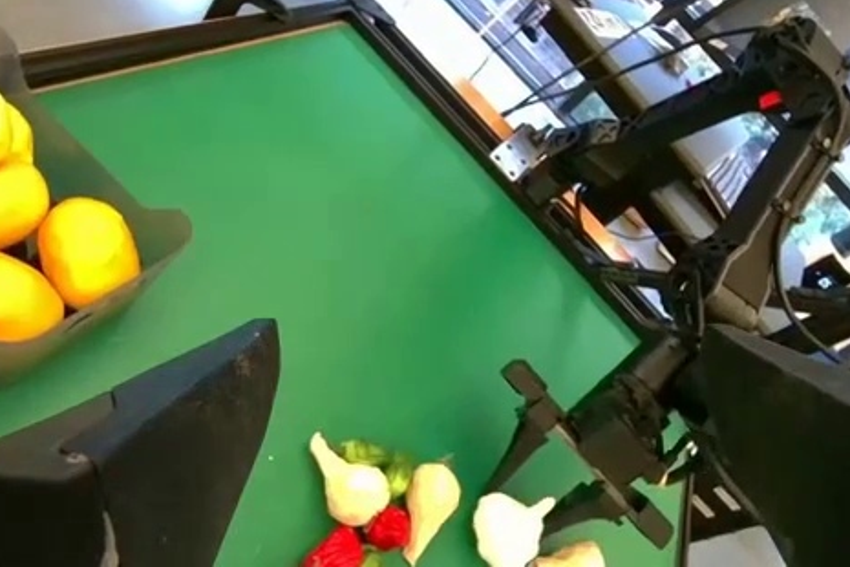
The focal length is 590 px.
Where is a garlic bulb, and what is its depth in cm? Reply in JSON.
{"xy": [507, 522], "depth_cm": 45.8}
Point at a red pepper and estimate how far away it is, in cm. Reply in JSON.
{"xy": [388, 529], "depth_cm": 39.6}
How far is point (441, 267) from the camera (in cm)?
64.4
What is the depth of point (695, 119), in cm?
64.3
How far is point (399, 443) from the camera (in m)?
0.483
